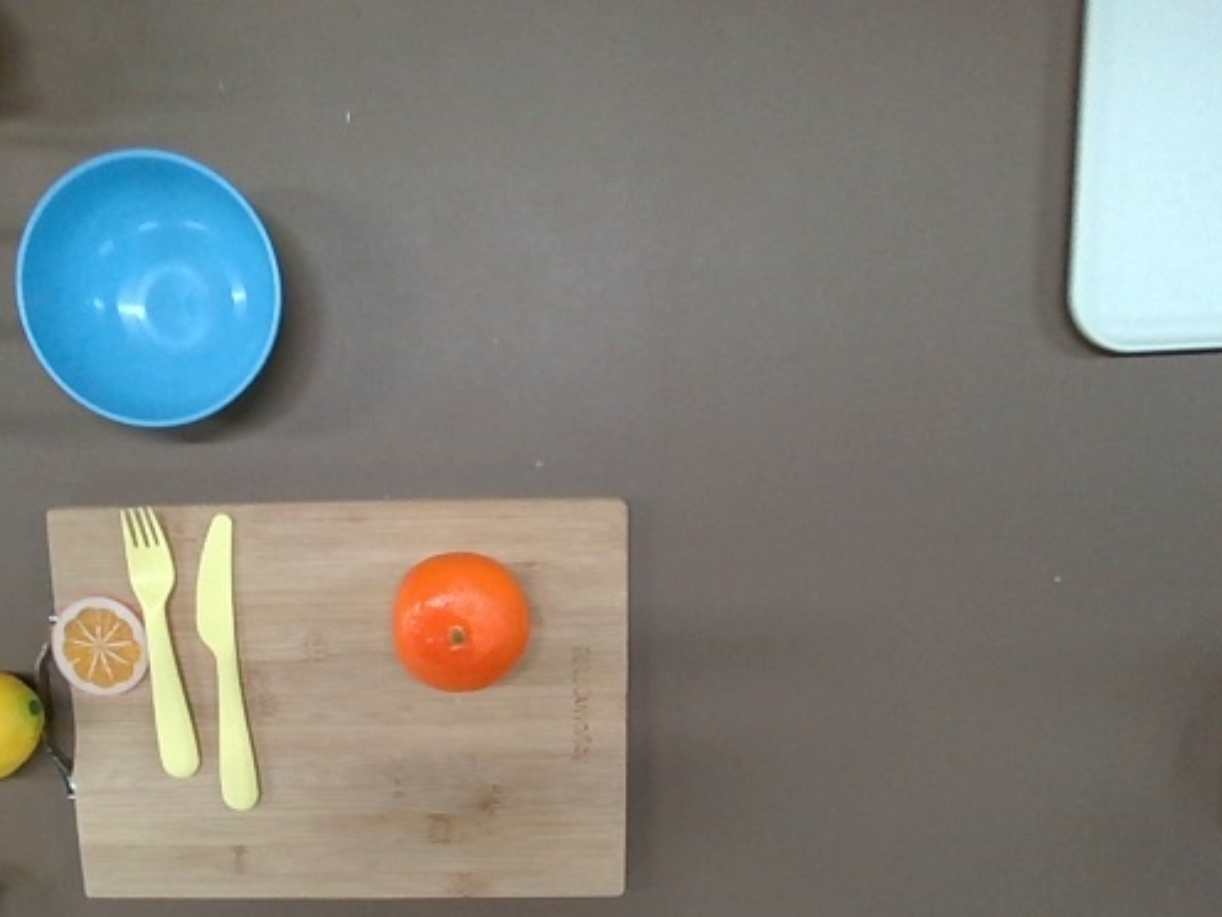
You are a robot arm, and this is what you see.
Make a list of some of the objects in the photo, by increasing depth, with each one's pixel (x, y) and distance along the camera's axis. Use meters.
orange tomato: [461, 619], 0.494 m
blue bowl: [149, 287], 0.520 m
yellow fork: [151, 565], 0.543 m
yellow knife: [218, 590], 0.546 m
orange slice: [99, 644], 0.552 m
wooden cutting board: [378, 782], 0.567 m

